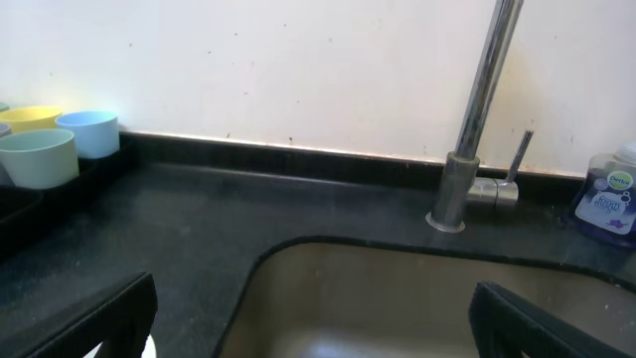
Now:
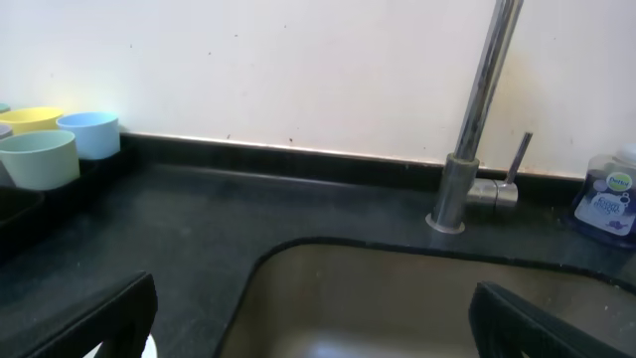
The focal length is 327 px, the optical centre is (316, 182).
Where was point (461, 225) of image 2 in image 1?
[461, 224]
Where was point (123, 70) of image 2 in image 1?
[123, 68]
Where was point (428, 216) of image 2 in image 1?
[429, 215]
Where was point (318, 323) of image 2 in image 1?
[318, 322]
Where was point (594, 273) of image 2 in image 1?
[595, 272]
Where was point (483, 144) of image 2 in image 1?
[483, 143]
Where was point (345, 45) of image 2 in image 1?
[345, 43]
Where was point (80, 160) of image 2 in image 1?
[80, 159]
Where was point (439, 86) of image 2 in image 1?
[439, 84]
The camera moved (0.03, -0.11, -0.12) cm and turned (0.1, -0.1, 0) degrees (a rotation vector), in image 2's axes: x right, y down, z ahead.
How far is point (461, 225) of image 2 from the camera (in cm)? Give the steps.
In image 1: (461, 224)
Lens distortion: small
With the camera's turn undone = (461, 224) rotated by (-0.1, 0.1, 0) degrees = (462, 225)
Disparity in x = 462 − 461 = 1 px, too small to triangulate
Estimated depth ≈ 42.0 cm
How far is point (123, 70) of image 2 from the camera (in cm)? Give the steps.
In image 1: (123, 68)
Lens distortion: small
With the camera's turn undone = (123, 68) rotated by (-0.1, 0.1, 0) degrees = (124, 69)
Disparity in x = 124 − 123 = 1 px, too small to triangulate
Estimated depth ≈ 49.6 cm
